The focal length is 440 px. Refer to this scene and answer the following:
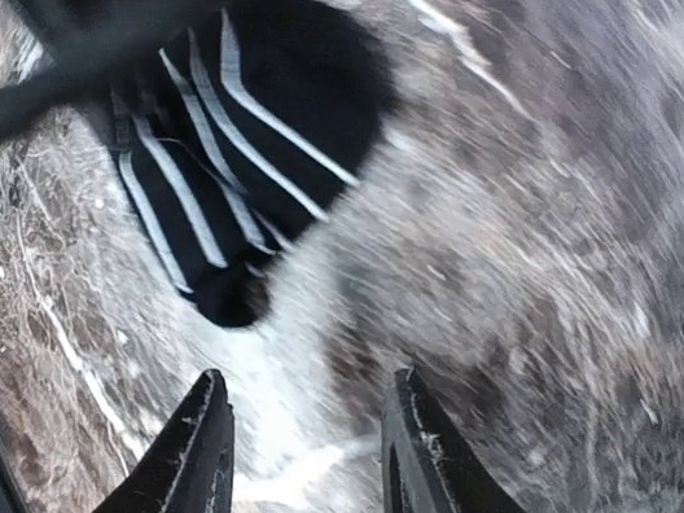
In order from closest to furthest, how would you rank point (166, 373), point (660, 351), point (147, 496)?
point (147, 496) < point (660, 351) < point (166, 373)

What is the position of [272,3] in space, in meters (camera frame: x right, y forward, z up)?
(-0.020, 0.121, 0.079)

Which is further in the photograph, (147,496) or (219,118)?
(219,118)

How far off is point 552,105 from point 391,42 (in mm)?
51

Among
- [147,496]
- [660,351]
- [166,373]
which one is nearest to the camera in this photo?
[147,496]

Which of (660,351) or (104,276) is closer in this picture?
(660,351)

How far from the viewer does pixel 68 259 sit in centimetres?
14.1

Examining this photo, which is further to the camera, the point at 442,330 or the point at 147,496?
the point at 442,330

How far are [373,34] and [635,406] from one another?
0.137 metres

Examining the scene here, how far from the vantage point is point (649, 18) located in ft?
0.347

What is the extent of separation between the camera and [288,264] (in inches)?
4.99

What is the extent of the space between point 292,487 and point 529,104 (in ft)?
0.447

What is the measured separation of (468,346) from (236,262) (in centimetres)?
6.8

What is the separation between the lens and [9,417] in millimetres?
150

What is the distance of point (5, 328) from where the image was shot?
0.148m

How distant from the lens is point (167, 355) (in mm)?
134

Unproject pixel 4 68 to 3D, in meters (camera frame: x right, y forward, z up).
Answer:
(-0.152, 0.147, 0.085)

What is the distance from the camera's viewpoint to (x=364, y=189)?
12.3cm

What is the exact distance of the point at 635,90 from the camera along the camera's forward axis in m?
0.108

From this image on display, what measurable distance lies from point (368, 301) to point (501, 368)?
4.3 centimetres

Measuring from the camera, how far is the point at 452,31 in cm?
11.7

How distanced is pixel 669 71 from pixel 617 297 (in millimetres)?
73

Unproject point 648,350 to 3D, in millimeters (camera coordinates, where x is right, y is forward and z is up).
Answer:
(92, 110, -29)
